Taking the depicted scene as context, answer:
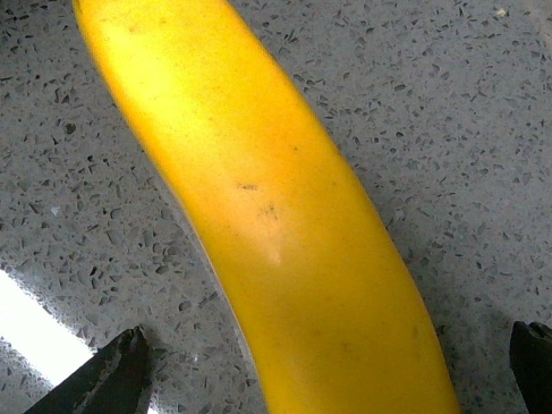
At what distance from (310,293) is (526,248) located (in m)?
0.081

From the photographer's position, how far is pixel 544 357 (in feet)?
0.294

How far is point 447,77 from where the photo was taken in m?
0.138

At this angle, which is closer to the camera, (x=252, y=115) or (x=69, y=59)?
(x=252, y=115)

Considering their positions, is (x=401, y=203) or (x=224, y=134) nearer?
(x=224, y=134)

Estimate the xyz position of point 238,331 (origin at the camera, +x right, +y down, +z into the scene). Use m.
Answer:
(-0.009, 0.031, 0.110)

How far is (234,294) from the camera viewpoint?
0.084m

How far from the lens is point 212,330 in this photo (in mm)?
110

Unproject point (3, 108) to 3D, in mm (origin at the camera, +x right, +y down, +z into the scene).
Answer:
(-71, -26, 119)

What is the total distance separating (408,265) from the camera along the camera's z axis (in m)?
0.120

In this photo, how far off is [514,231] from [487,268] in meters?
0.014

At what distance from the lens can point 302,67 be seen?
0.133 m

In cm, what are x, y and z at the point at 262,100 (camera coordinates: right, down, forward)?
(-0.3, -2.0, 8.8)

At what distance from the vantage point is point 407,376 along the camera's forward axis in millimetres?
76

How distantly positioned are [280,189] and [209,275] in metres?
0.041

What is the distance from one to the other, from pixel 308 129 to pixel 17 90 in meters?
0.083

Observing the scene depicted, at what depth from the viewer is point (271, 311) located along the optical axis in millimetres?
79

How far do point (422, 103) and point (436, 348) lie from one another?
78mm

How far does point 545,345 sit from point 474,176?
5.5 centimetres

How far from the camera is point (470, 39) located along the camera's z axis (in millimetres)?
143

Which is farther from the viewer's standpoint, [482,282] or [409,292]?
[482,282]
